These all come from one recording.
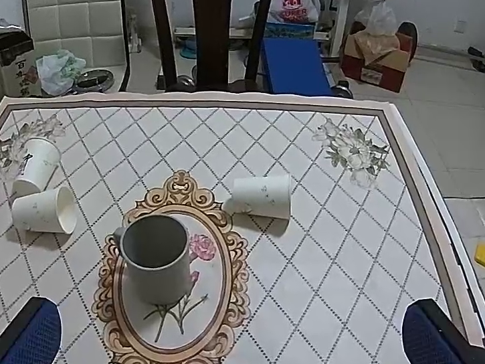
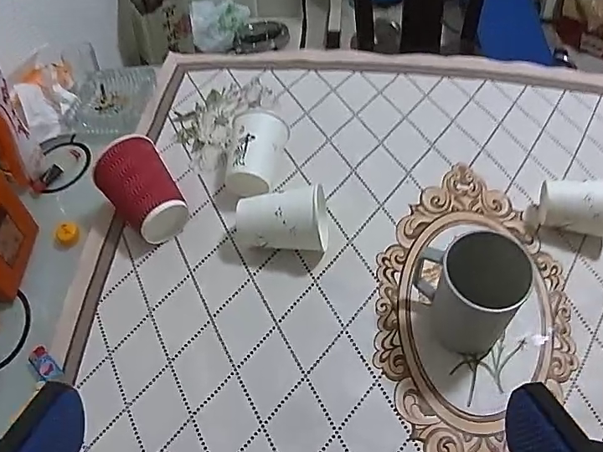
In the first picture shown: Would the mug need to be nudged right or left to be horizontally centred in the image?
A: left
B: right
B
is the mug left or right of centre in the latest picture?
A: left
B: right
B
